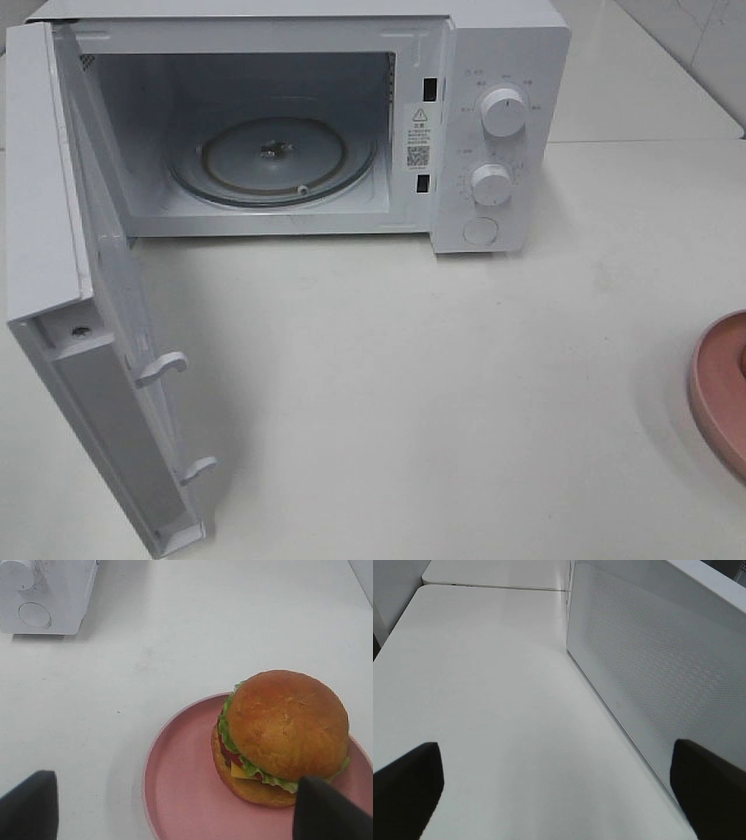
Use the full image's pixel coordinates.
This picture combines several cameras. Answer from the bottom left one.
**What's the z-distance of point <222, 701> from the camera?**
420mm

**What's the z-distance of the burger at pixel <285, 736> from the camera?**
313mm

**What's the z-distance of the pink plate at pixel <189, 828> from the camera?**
352mm

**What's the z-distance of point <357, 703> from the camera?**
460mm

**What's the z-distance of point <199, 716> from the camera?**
417mm

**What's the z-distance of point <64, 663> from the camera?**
500mm

